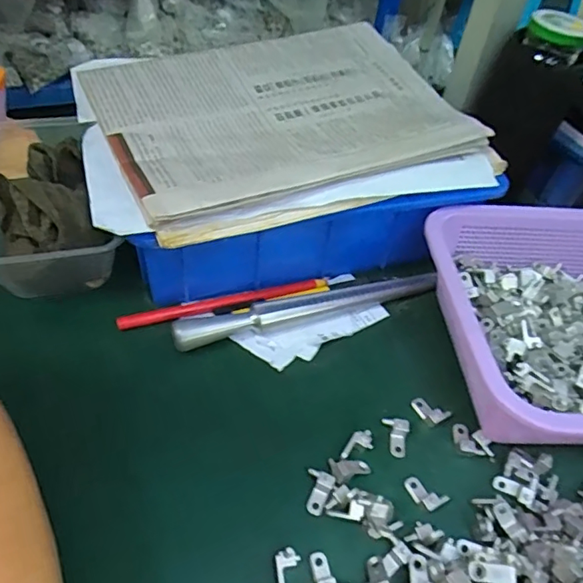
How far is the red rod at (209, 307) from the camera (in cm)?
40.4
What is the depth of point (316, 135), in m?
0.396
